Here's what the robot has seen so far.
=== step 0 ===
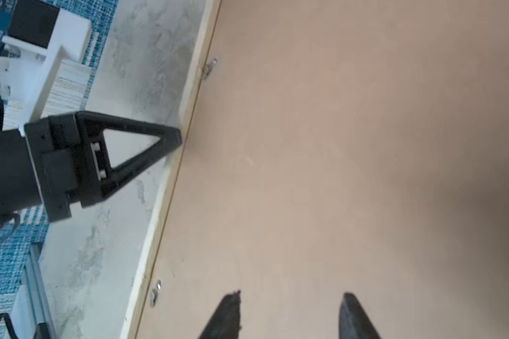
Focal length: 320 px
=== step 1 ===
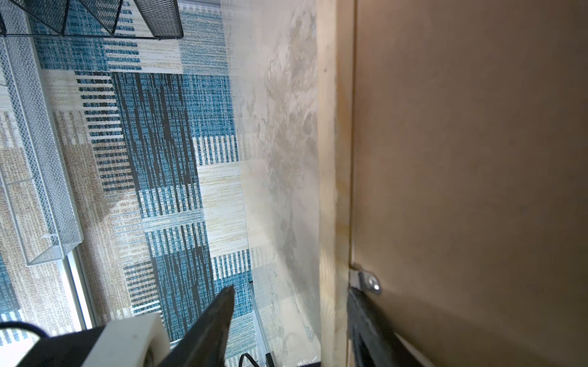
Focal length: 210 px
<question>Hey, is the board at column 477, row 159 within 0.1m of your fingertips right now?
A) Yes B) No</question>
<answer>A</answer>
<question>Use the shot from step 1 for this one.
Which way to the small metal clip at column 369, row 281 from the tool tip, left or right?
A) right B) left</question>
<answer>A</answer>
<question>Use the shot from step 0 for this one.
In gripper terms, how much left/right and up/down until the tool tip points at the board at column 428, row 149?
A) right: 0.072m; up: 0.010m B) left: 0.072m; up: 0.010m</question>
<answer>A</answer>
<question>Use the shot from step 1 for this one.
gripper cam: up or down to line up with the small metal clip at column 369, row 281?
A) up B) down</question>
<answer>A</answer>
